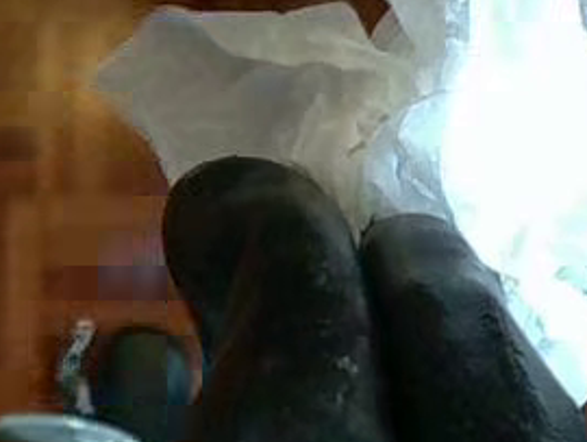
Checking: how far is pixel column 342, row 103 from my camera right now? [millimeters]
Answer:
112 mm
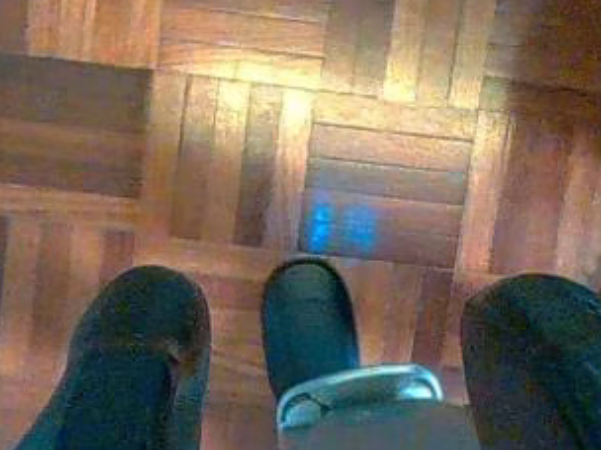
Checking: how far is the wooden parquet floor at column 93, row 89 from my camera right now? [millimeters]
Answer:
632 mm
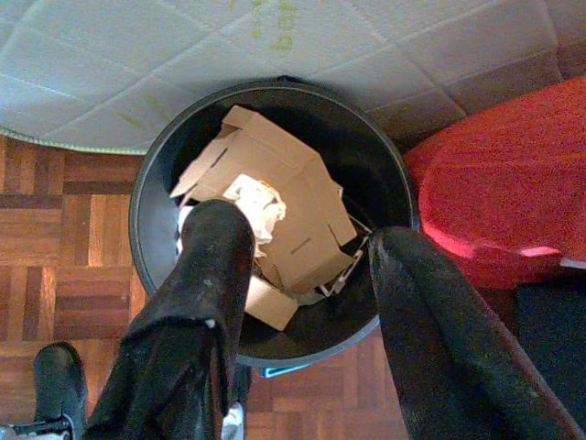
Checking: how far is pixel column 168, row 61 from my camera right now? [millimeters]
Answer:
383 mm
